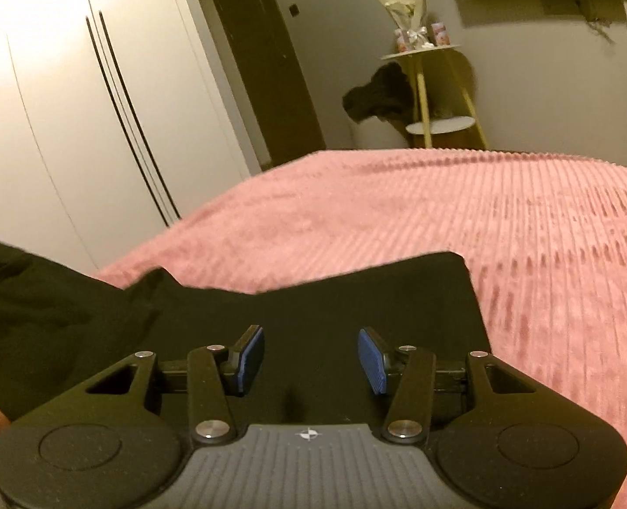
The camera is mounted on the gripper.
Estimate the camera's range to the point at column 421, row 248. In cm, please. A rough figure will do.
30 cm
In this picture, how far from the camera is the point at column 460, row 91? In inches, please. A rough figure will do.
60 in
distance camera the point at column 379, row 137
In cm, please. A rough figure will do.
176 cm
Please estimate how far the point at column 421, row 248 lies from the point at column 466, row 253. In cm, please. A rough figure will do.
5 cm
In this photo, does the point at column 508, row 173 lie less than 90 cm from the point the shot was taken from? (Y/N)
Y
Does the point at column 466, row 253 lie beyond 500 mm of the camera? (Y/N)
N
